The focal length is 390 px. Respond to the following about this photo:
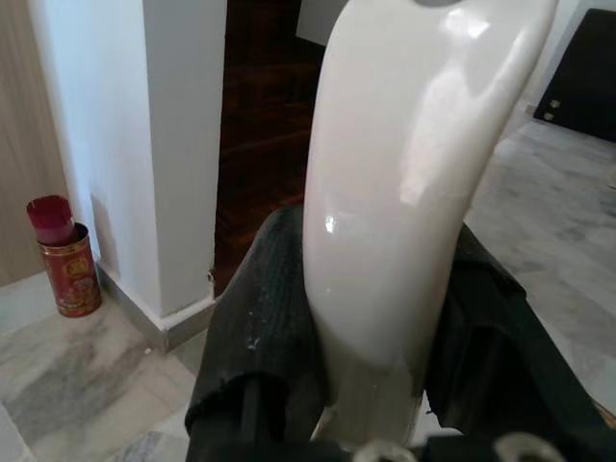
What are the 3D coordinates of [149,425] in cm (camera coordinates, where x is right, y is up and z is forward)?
(-33.0, -41.4, 80.3)

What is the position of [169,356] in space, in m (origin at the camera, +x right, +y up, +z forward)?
(-0.334, -0.314, 0.933)

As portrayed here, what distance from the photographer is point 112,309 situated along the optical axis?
39.79 inches

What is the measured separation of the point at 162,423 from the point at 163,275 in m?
0.306

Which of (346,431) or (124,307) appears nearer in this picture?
(346,431)

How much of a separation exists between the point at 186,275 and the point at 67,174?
0.412 m

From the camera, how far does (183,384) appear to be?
2.894ft

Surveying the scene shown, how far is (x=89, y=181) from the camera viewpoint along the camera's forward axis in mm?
889

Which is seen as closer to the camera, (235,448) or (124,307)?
(235,448)

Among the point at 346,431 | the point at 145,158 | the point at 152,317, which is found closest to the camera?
the point at 346,431

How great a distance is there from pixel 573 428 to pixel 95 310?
1.119 meters

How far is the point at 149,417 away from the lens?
81.6 cm

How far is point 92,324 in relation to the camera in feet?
3.162

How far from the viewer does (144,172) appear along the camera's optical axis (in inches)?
27.71

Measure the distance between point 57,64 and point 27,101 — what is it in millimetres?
142

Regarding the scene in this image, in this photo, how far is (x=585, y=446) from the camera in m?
0.093

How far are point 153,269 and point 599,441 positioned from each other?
2.743 feet

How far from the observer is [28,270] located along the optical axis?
1.046 metres

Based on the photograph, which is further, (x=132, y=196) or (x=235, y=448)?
(x=132, y=196)

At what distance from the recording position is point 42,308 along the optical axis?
978 mm

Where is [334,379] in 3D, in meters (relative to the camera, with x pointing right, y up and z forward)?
(0.004, -0.027, 0.068)

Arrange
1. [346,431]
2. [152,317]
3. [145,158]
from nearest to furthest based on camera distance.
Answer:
[346,431], [145,158], [152,317]

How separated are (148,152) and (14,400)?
23.65 inches
